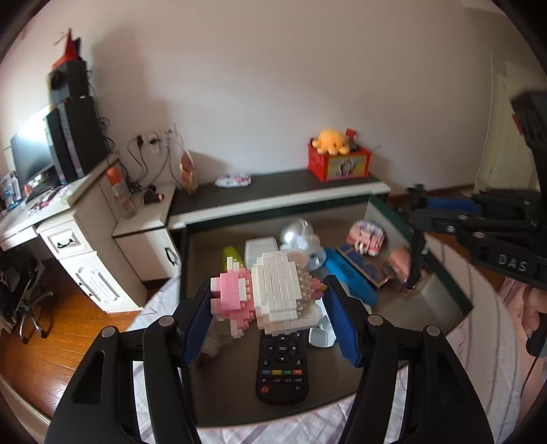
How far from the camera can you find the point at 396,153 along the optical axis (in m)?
1.334

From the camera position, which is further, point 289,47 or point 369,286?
point 289,47

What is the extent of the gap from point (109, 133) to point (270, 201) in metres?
0.975

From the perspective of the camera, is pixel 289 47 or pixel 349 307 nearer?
pixel 349 307

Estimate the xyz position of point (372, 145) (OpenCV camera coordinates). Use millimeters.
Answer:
(717, -547, 1256)

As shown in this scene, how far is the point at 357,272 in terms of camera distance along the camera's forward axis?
0.230m

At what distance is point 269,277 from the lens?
94 mm

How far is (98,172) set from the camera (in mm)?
714

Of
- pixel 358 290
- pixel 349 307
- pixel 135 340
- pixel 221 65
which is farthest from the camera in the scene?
pixel 221 65

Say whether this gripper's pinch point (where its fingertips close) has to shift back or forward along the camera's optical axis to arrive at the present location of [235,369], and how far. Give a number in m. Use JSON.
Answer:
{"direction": "forward", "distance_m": 0.030}

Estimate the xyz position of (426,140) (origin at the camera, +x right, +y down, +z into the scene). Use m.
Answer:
(1.346, -0.716, 1.316)

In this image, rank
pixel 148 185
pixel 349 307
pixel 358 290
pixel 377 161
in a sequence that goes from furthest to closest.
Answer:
pixel 377 161 → pixel 148 185 → pixel 358 290 → pixel 349 307

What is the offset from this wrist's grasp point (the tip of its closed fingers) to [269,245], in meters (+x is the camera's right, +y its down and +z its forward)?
(0.002, -0.010, 0.125)

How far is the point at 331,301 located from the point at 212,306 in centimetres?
5.9

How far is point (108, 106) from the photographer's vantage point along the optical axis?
0.739 metres

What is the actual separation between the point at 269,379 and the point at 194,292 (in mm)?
122

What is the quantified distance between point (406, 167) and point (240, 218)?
1.721 m

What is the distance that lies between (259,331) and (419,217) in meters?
0.177

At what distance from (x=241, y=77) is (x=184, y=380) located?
1.142 metres

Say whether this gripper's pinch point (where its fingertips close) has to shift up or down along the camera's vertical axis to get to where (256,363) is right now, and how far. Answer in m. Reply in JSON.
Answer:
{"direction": "down", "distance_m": 0.094}

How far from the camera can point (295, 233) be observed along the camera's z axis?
0.242 metres

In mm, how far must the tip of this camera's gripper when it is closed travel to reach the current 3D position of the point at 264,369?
92

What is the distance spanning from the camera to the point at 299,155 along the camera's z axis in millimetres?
1199

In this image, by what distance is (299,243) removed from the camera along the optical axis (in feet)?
0.747

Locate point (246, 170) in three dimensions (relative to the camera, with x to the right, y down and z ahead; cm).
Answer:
(-12.9, -31.3, 118.4)

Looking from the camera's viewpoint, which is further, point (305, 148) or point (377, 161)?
point (377, 161)

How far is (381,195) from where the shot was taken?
1029mm
